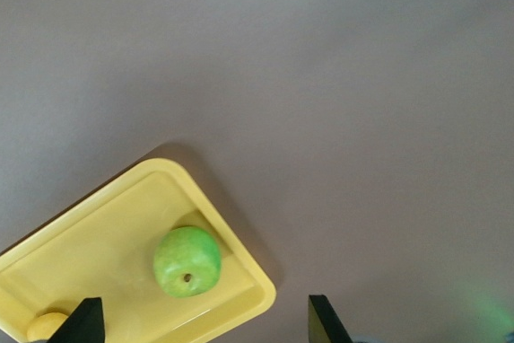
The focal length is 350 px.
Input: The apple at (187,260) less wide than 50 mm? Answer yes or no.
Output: No
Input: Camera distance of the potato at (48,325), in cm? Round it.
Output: Around 46 cm
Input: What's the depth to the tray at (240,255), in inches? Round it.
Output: Around 17 in
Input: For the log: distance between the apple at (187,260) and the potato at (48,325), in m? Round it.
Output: Around 0.23 m
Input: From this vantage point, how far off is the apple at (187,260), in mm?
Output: Around 389 mm
